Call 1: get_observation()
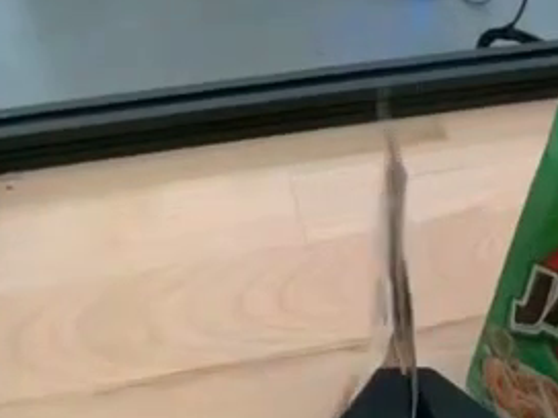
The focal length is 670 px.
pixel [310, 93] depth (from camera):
29.6 cm.
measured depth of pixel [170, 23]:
195.8 cm.
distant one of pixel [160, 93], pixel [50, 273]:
Pixel [160, 93].
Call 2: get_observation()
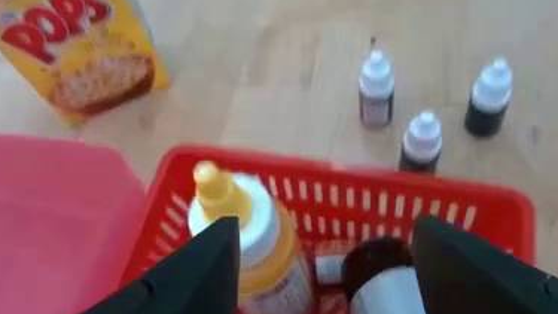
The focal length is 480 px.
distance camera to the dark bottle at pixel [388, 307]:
17.2 cm.
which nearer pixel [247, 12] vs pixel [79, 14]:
Pixel [79, 14].
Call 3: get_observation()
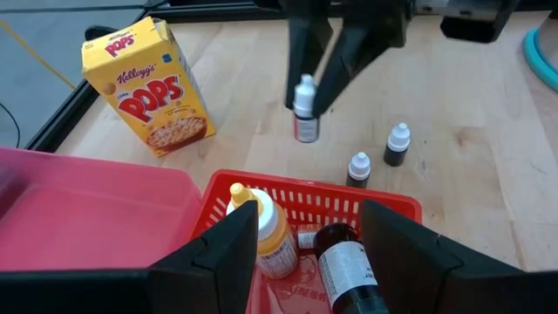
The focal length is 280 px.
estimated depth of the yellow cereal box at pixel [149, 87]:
24.9 cm.
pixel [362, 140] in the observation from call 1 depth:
29.6 cm.
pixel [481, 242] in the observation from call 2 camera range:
8.9 cm.
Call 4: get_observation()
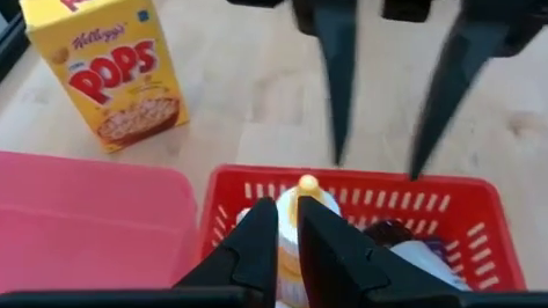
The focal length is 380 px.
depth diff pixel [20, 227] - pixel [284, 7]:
-13.9 cm.
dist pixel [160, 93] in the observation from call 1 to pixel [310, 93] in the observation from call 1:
6.4 cm.
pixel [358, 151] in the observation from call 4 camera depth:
28.6 cm.
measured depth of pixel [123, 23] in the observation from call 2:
26.5 cm.
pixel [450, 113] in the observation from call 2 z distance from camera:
26.7 cm.
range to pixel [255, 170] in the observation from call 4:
21.1 cm.
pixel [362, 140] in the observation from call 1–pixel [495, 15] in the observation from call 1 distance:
180.3 cm.
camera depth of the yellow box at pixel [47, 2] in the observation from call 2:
23.9 cm.
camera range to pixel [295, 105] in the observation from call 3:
19.0 cm.
